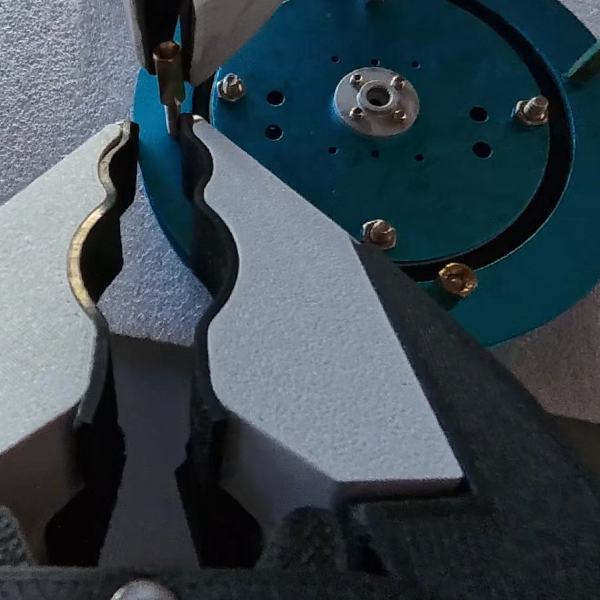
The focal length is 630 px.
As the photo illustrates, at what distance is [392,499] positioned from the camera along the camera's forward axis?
0.072 m

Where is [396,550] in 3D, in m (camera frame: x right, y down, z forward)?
(0.007, 0.022, 0.067)

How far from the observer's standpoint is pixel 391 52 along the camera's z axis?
0.531ft

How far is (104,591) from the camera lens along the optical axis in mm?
55

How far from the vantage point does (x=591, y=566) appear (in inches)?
2.74

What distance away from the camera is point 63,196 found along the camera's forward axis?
98mm

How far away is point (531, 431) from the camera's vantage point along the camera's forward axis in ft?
0.261

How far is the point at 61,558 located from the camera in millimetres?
144

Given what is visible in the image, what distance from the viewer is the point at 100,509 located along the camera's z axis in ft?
0.483

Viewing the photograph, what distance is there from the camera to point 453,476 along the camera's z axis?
0.074 m
